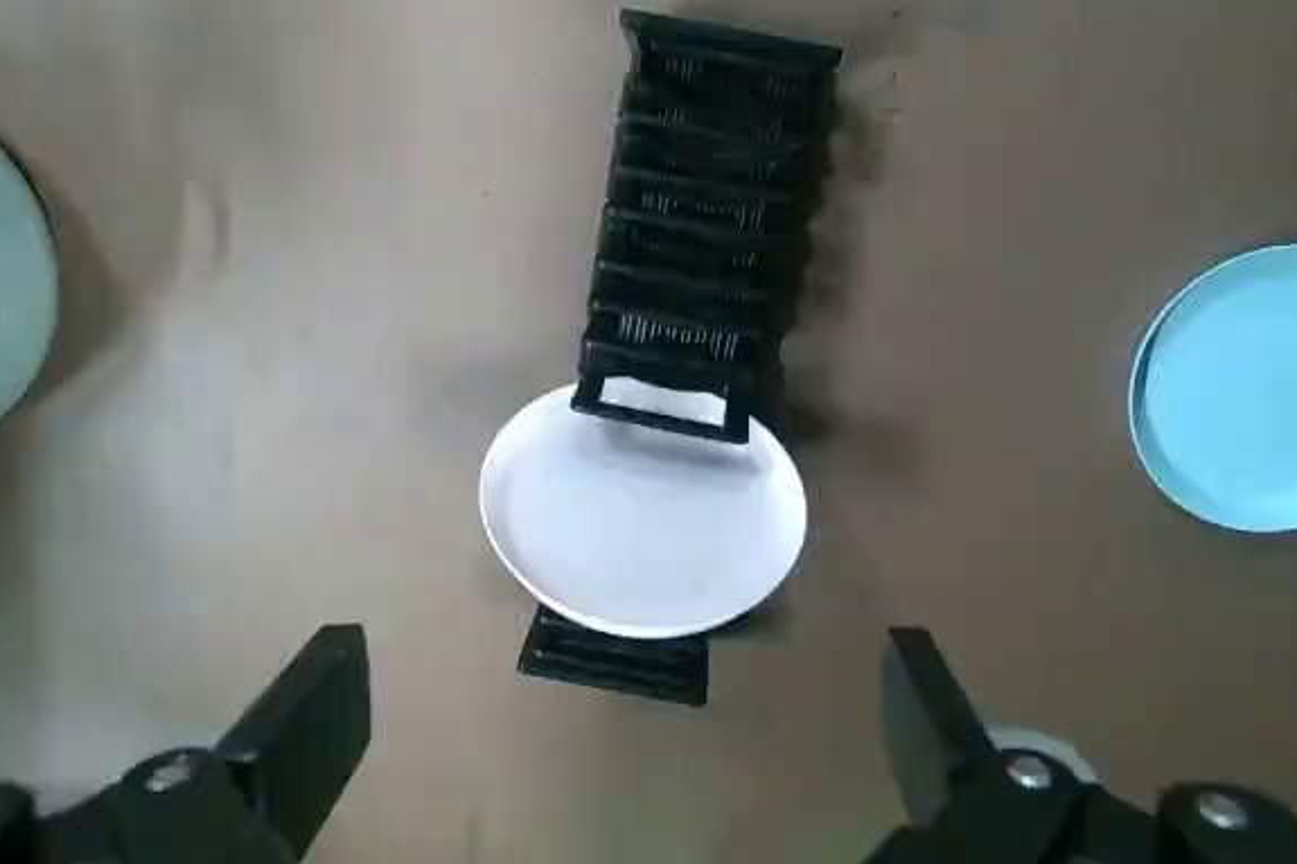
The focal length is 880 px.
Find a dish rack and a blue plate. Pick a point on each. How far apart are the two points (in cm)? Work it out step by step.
Dish rack: pixel (725, 116), depth ≈ 51.4 cm
Blue plate: pixel (1266, 371), depth ≈ 55.6 cm
Offset across the image ≈ 38.2 cm
Depth offset = 55.6 − 51.4 = 4.2 cm
Straight-line distance = √(offset across the image² + depth offset²) = √(38.2² + 4.2²) = 38.4 cm
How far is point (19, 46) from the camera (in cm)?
56.3
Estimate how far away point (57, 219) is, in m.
0.586
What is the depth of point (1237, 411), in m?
0.563
